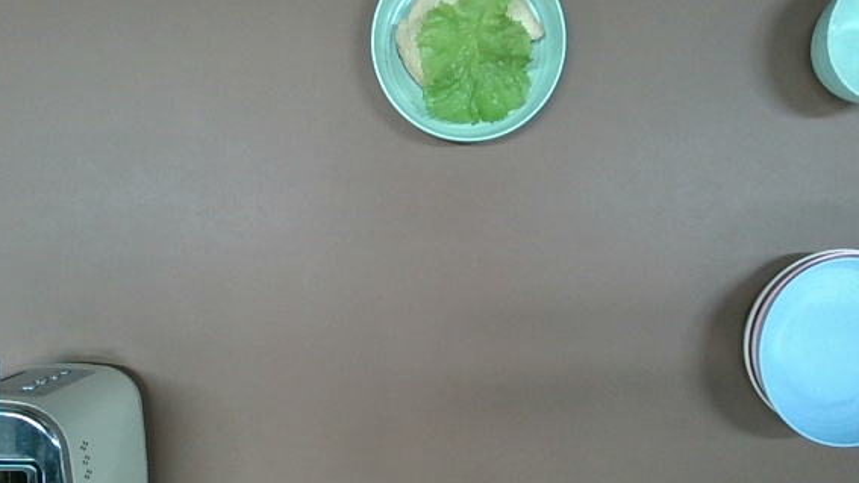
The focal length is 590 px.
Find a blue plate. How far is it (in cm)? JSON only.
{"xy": [809, 329], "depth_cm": 63.7}
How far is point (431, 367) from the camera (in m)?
0.651
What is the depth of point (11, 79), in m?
0.612
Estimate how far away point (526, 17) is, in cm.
59.5
